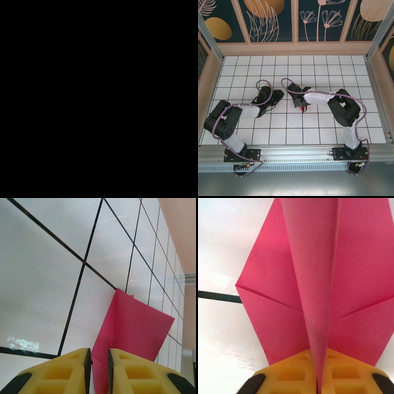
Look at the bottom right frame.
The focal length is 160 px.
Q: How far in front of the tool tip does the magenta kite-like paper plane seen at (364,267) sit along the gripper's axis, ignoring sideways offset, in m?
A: 0.024 m
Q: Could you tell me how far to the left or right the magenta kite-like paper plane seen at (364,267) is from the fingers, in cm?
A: Right: 2.7 cm
